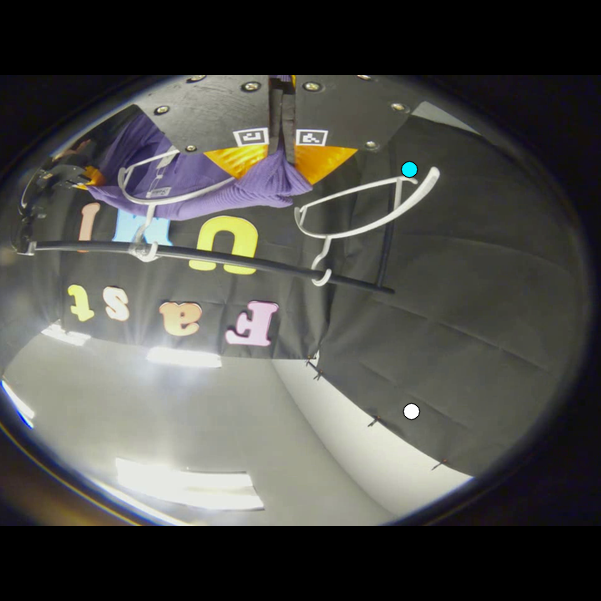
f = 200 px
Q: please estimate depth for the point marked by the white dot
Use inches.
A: Around 29.4 inches.
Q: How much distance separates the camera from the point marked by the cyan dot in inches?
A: Around 25.0 inches.
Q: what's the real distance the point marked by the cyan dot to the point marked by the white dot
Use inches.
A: Around 52.5 inches.
